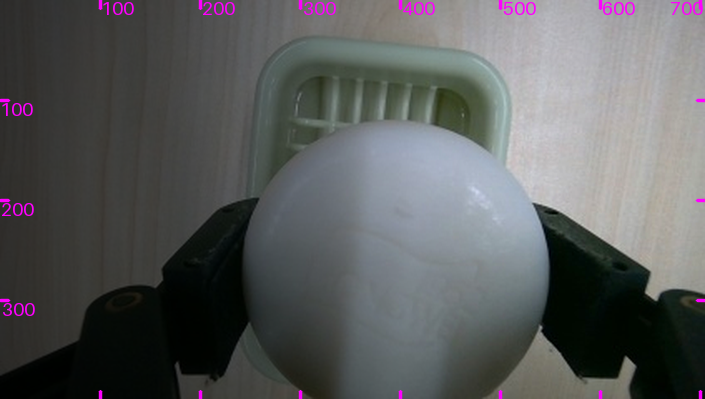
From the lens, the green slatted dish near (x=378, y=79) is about 0.13 m away.
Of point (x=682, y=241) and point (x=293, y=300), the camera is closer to point (x=293, y=300).
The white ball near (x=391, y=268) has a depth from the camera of 0.07 m.
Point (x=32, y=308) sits 0.17 m from the camera.
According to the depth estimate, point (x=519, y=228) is 0.07 m from the camera.
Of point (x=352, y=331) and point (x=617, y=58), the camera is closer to point (x=352, y=331).
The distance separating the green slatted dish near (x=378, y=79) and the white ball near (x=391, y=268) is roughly 0.08 m.
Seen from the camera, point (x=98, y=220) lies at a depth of 0.16 m.
